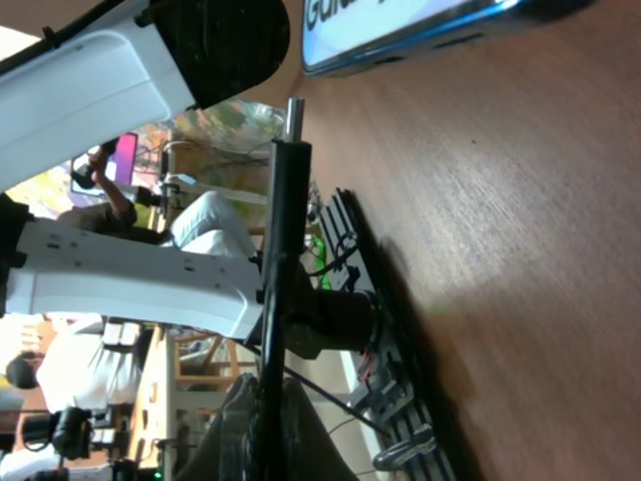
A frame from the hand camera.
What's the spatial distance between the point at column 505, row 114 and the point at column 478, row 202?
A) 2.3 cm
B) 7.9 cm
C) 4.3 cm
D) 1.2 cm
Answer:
B) 7.9 cm
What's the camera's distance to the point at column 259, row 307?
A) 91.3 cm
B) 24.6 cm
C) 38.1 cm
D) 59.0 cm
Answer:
C) 38.1 cm
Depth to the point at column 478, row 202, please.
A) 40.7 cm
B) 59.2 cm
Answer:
A) 40.7 cm
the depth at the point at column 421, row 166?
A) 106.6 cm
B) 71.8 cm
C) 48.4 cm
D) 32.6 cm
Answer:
C) 48.4 cm
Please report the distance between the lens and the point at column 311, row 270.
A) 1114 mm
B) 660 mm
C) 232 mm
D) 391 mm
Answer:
B) 660 mm
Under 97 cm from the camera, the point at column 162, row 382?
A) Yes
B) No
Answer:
B) No
